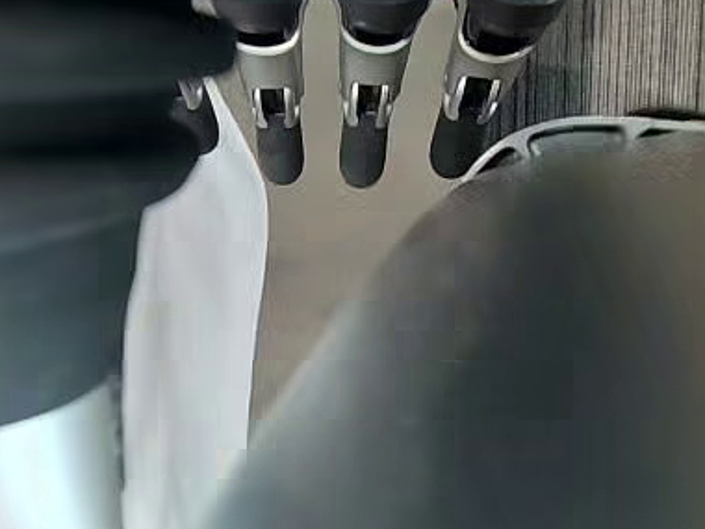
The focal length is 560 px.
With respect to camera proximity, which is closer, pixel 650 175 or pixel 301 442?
pixel 301 442

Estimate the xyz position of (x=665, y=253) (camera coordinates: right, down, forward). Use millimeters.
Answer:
(68, -2, 126)

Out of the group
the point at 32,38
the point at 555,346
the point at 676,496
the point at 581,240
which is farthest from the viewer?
the point at 581,240

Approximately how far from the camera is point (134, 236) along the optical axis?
6.7 centimetres

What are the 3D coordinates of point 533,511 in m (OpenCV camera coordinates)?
(0.024, 0.033, 0.075)

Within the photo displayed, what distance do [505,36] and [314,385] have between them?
0.07m

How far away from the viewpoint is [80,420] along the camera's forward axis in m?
0.09

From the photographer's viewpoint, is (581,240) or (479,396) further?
(581,240)

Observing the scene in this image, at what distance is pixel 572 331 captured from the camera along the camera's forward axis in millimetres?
104

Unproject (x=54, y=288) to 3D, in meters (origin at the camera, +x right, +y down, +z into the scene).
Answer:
(-0.036, 0.003, 0.065)

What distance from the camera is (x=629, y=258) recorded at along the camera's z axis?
0.406 ft

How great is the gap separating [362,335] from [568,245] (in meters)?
0.05

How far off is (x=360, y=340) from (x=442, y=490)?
0.123 feet

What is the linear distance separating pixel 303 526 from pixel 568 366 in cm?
5.2

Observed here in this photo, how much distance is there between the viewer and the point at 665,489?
0.08m

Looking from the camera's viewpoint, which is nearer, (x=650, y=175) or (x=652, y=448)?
(x=652, y=448)

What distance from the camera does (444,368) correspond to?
0.323 ft

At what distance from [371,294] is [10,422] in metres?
0.07

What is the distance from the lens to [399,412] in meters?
0.09

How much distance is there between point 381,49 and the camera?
0.12m

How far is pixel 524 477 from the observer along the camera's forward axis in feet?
0.26

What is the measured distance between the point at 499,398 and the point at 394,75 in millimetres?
74

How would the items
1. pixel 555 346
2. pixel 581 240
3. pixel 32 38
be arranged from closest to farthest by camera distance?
pixel 32 38 < pixel 555 346 < pixel 581 240
